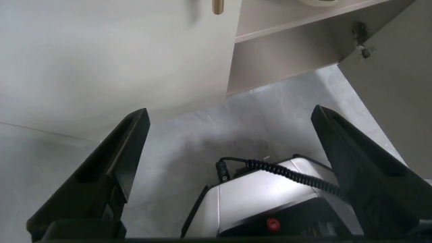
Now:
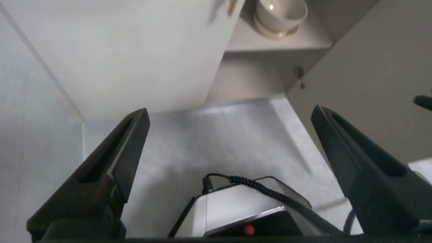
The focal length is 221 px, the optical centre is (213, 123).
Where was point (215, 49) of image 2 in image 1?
[218, 50]
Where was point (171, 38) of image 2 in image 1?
[141, 55]
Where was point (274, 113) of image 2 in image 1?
[322, 86]
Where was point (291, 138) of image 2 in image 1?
[347, 118]
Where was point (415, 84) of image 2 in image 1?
out of view
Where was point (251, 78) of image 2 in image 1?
[287, 50]
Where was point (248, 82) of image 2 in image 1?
[283, 57]
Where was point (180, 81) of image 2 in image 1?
[183, 89]
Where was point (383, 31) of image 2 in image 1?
out of view
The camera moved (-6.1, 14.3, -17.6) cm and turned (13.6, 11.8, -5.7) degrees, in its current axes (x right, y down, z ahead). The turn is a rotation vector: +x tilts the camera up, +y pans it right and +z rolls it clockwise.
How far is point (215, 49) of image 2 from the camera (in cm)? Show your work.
Same point in image 1: (218, 50)
Lens distortion: small
Corrected for the turn = (218, 50) rotated by (-13.6, -11.8, 5.7) degrees = (177, 103)
Shift in y = 103 − 49 = 54 px
Pixels from centre = 103 − 123 = -20 px
Depth = (focal length × move down − pixels from centre × move ahead) / shift = (221 × 14.3 − (-20) × (-17.6)) / 54 = (3160.3 − 352) / 54 = 2808.3 / 54 = 52.0 cm
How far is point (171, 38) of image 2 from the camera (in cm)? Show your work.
Same point in image 1: (141, 55)
Lens distortion: small
Corrected for the turn = (141, 55) rotated by (-13.6, -11.8, 5.7) degrees = (96, 97)
Shift in x = 96 − 171 = -75 px
Pixels from centre = 96 − 213 = -117 px
Depth = (focal length × move right − pixels from centre × move ahead) / shift = (221 × (-6.1) − (-117) × (-17.6)) / (-75) = (-1348.1 − 2059.2) / (-75) = -3407.3 / (-75) = 45.4 cm
